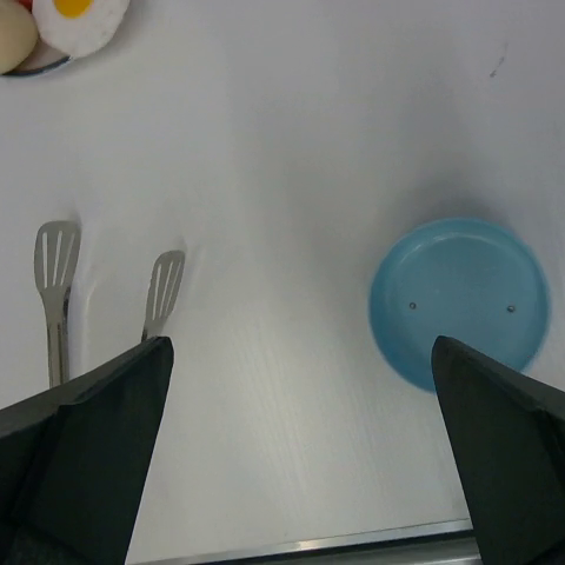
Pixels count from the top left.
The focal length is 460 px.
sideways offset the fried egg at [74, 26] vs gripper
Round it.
17 cm to the left.
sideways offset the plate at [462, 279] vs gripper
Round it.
11 cm to the right.
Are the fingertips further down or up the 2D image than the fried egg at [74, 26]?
Down.
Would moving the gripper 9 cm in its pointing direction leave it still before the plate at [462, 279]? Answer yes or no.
Yes.
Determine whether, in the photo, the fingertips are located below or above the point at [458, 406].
Above.
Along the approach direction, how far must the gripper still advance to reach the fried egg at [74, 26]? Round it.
~28 cm.
